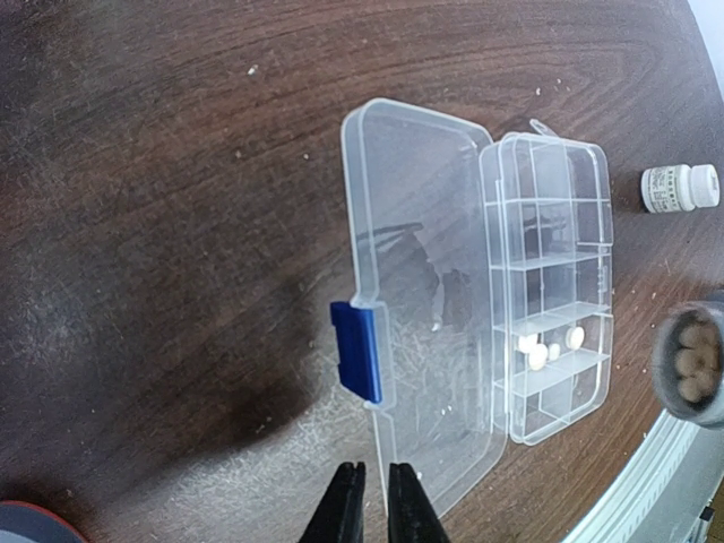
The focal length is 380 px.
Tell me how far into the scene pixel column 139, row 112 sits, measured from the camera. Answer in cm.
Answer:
9.1 cm
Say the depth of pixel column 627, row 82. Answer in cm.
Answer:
19.3 cm
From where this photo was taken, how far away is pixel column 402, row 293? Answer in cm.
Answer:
12.9 cm
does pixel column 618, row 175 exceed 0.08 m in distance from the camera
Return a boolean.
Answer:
true
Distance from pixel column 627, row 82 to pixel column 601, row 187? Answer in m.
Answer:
0.098 m
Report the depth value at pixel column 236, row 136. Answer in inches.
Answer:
4.1 in
